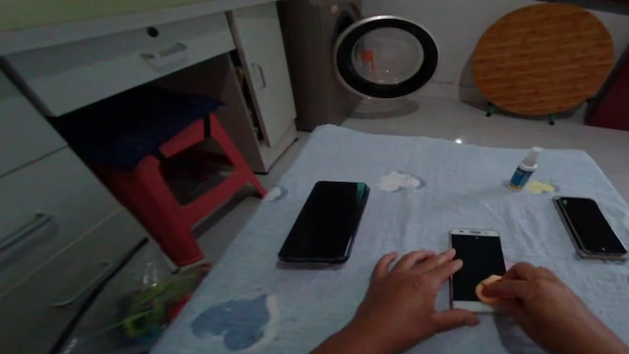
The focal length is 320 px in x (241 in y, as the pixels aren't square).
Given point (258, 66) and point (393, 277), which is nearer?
point (393, 277)

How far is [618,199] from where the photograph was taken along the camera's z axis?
44.1 cm

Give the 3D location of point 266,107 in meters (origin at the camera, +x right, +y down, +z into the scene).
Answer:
(-0.144, -0.310, 1.216)

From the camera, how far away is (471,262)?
0.43 meters

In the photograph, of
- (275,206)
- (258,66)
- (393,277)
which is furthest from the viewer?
(258,66)

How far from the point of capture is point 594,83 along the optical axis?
141.0 centimetres

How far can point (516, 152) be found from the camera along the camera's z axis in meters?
0.60

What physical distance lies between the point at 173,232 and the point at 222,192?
178 mm

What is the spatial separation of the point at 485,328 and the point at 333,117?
1.51 meters

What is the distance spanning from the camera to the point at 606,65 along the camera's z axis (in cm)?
133.4

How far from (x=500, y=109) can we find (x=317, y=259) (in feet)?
6.15

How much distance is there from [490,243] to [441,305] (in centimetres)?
12.7

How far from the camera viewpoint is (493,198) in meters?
0.48

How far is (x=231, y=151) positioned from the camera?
3.784ft

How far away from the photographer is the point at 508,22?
1.44 meters

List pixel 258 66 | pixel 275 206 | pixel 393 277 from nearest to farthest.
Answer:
pixel 393 277 → pixel 275 206 → pixel 258 66

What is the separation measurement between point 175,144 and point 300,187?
19.88 inches

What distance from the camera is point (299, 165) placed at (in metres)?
0.62

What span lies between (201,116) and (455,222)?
762 mm

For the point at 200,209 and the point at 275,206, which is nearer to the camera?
the point at 275,206

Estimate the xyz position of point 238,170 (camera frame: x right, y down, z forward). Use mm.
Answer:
(-208, -31, 1185)

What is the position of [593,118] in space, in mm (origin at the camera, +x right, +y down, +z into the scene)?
(1714, -489, 1584)
